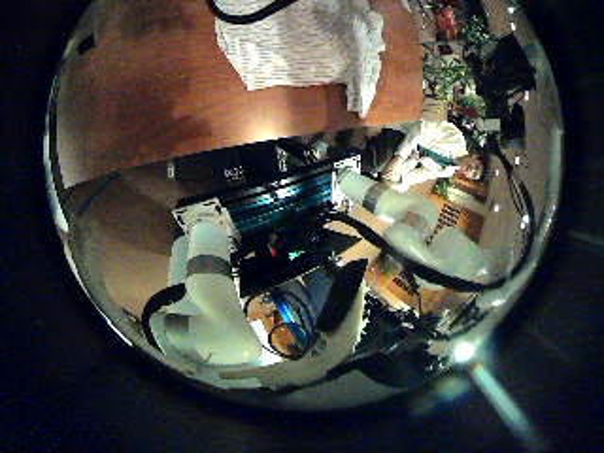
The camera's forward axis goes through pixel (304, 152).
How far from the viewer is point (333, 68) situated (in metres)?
0.294

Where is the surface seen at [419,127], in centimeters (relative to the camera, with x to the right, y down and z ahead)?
(78.4, -17.2, 79.1)

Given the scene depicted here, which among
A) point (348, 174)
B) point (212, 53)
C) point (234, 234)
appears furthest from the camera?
point (348, 174)

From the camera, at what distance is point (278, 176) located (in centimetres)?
39.3

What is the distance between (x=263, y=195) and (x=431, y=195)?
242.99 inches

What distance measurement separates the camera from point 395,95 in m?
0.453

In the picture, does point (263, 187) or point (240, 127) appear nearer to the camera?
point (240, 127)

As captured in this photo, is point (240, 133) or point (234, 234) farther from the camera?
point (234, 234)

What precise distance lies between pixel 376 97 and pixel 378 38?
0.189 m

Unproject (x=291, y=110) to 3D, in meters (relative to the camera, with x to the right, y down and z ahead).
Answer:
(-0.026, -0.087, 0.287)

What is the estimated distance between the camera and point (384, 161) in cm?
81.6

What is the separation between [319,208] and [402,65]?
0.648 metres

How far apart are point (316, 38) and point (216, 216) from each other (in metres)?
0.471

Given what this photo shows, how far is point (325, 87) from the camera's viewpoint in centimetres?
31.1

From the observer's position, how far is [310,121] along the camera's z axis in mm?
316

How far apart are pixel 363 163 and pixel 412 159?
16.82 inches

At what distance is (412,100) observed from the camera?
533 mm

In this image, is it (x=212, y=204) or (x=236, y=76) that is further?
(x=212, y=204)

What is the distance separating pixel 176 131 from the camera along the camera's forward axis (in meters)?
0.191

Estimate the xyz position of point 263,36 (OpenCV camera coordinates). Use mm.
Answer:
(-75, -211, 208)

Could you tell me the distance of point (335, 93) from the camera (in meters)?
0.327

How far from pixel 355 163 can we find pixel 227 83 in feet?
1.491

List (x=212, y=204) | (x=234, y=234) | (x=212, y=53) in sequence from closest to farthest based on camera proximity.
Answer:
(x=212, y=53) < (x=212, y=204) < (x=234, y=234)
